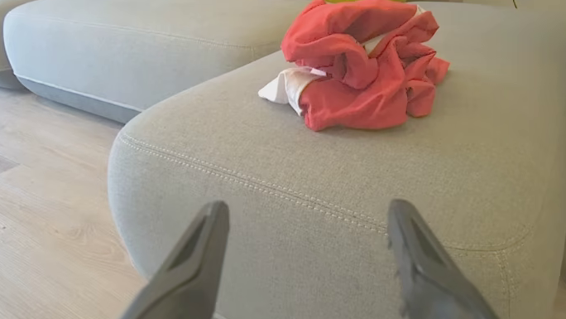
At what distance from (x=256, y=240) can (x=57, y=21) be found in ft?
3.74

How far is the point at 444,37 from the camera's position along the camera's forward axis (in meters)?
0.77

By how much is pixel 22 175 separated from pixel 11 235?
263mm

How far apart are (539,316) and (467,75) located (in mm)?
344

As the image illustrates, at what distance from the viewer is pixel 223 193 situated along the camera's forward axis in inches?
17.61

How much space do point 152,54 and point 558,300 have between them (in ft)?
3.39

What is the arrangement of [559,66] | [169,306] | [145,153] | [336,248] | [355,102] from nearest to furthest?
1. [169,306]
2. [336,248]
3. [355,102]
4. [145,153]
5. [559,66]

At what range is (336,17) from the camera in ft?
1.38

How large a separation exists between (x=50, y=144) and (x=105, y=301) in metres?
0.71

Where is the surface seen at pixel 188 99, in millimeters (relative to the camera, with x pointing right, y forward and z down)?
(-130, 575, -82)

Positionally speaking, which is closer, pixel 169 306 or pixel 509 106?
pixel 169 306

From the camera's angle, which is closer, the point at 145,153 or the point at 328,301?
the point at 328,301

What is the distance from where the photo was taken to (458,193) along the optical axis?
0.36 m

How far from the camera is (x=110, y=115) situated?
1.27 m

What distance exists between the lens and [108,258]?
0.83 metres

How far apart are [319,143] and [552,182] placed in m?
0.25

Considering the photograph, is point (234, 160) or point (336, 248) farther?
point (234, 160)

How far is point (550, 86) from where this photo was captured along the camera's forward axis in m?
0.57

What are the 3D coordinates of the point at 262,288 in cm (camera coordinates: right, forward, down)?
(-2.2, 45.1, 14.4)

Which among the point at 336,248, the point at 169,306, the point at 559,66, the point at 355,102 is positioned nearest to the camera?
the point at 169,306

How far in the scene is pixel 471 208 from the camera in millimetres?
351

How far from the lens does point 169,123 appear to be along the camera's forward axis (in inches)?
21.00

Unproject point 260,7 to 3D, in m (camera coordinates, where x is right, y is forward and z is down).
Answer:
(-0.060, 1.089, -0.405)
